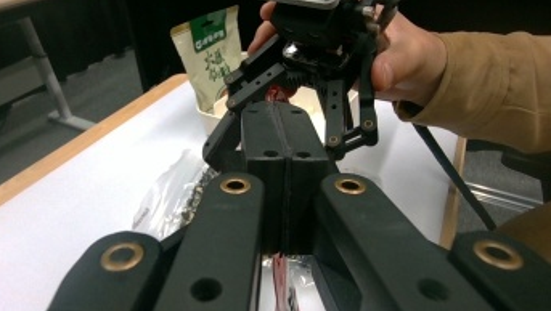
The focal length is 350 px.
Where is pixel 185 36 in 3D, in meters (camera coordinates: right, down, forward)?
(-0.126, -0.167, 0.476)

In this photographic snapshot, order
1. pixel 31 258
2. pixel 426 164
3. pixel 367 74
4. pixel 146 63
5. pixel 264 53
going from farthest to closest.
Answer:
1. pixel 146 63
2. pixel 426 164
3. pixel 31 258
4. pixel 264 53
5. pixel 367 74

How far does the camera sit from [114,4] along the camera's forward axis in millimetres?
2464

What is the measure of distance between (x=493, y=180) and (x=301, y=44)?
144.4cm

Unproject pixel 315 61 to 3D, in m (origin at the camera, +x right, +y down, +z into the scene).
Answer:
(0.027, -0.064, 0.237)

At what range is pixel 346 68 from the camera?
0.23 meters

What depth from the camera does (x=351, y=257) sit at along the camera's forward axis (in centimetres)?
6.5

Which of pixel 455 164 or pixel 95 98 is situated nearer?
pixel 455 164

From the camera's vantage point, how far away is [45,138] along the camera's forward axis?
5.807ft

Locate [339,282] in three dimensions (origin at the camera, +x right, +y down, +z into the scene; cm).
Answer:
(1.4, 2.8, 7.8)

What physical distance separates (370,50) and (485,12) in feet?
2.57

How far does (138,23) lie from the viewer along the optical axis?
1.46 meters

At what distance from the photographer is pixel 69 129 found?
1.84 meters

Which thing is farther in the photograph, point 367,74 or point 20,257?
point 20,257

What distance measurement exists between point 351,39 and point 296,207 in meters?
0.17

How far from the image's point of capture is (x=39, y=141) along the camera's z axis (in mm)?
1752

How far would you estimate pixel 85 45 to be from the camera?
235.8cm

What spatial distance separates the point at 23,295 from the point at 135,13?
137.4 cm

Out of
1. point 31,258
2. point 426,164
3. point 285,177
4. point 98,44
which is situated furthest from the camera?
point 98,44

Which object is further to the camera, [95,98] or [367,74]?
[95,98]

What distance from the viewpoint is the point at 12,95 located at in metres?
1.61

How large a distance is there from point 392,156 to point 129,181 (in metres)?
0.37
